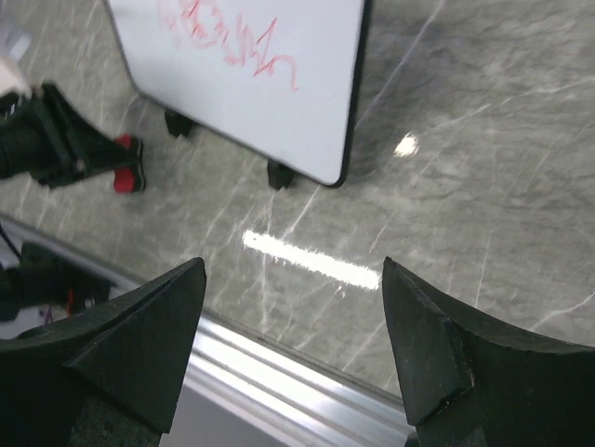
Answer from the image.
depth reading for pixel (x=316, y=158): 31.4 cm
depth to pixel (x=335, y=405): 35.5 cm
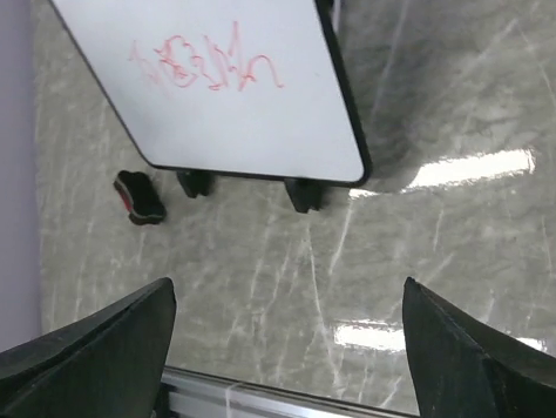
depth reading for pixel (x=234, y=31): 31.9 cm
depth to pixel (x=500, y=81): 29.5 cm
